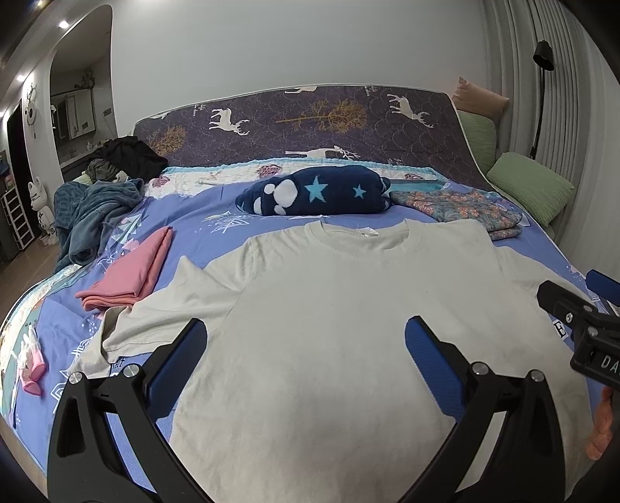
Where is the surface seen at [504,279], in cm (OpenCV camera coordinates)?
(28.3, 3.9, 25.4)

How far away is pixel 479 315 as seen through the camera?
0.723ft

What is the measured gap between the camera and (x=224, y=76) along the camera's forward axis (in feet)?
3.458

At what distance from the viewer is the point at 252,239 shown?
362 millimetres

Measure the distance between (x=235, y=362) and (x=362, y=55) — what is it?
151.8 cm

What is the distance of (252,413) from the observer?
158 millimetres

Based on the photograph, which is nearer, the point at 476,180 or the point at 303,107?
the point at 476,180

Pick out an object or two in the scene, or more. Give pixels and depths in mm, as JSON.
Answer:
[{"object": "cream T-shirt", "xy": [341, 310], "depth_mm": 247}, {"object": "folded pink cloth", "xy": [132, 267], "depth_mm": 408}, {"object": "navy star blanket", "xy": [318, 192], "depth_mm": 495}]

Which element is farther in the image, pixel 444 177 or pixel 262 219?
pixel 444 177

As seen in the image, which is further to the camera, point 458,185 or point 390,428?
point 458,185

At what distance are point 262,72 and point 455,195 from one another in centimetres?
120.7

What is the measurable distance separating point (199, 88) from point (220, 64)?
19.6cm

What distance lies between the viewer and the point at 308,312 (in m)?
0.246

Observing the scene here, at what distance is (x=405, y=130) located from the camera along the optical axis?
1027mm

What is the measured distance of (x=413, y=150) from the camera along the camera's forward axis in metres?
0.997

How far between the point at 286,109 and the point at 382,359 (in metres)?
1.218

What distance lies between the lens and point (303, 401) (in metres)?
0.167

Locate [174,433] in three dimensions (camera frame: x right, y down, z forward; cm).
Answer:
(-11.4, 15.6, 13.5)
